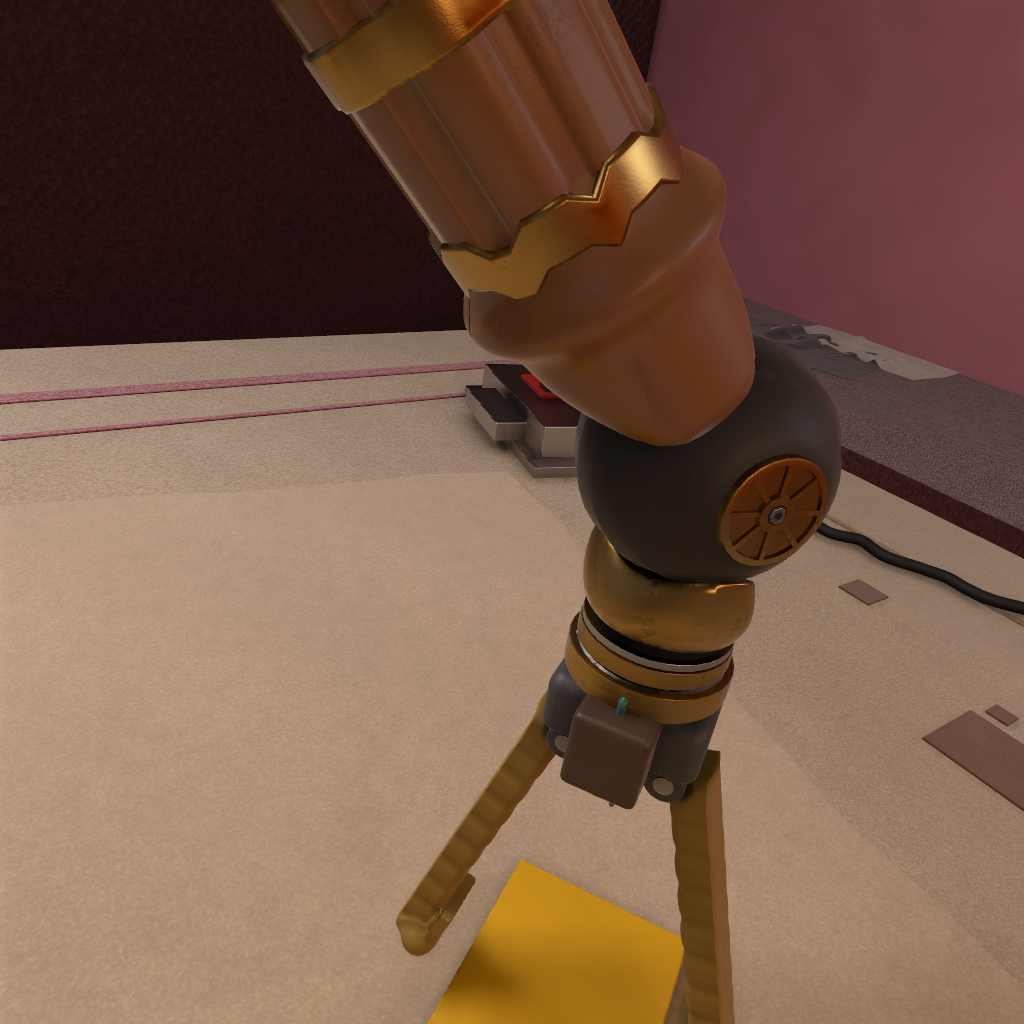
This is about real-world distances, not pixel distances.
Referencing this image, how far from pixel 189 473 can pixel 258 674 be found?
1.368 feet

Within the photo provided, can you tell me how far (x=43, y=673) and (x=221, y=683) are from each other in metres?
0.15

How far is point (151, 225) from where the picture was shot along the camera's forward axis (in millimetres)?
2433

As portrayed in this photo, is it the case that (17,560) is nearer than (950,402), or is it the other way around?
(17,560)

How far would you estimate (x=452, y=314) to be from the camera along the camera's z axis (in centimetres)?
316.3

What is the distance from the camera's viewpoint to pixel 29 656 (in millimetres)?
701

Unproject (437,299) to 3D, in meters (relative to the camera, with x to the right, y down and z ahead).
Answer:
(-0.285, -0.812, 3.096)

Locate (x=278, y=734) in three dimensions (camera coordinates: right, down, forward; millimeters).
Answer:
(-190, 181, 660)

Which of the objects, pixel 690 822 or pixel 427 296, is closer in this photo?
pixel 690 822

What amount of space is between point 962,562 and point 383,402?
35.40 inches

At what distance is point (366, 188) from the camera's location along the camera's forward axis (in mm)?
2748

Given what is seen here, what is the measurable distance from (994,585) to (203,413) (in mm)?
1132

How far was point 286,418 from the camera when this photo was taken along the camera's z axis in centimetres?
123.8

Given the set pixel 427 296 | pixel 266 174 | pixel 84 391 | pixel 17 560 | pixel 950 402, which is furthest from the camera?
pixel 427 296

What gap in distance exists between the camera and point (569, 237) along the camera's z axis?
207 millimetres

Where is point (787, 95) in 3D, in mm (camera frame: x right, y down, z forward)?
(912, -1379, 2684)

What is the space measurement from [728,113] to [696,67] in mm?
244

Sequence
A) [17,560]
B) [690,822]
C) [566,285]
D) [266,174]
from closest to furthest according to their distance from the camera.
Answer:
[566,285]
[690,822]
[17,560]
[266,174]

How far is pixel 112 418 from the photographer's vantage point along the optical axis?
1153mm

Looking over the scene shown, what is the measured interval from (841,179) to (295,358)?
6.453 ft

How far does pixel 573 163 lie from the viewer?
20.1 cm

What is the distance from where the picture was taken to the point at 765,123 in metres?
2.77
